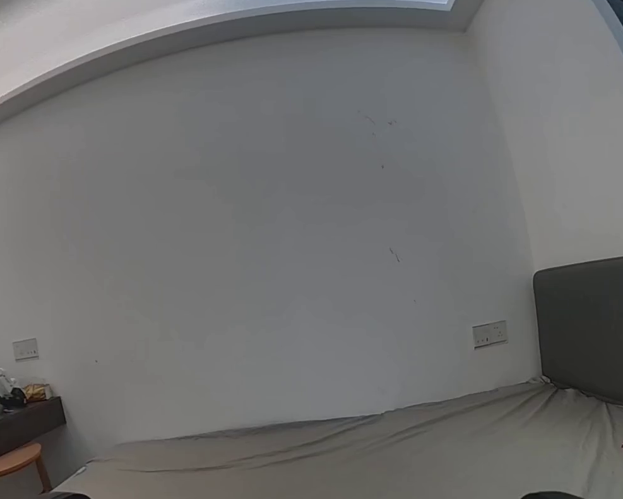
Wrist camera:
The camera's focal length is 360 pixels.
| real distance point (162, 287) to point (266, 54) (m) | 1.21 |
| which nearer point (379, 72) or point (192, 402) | point (192, 402) |
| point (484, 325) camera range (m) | 1.43 |
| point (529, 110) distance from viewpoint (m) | 1.36 |
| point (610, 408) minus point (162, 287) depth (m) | -0.57 |
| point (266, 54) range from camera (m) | 1.62 |
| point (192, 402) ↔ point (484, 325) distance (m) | 1.30 |
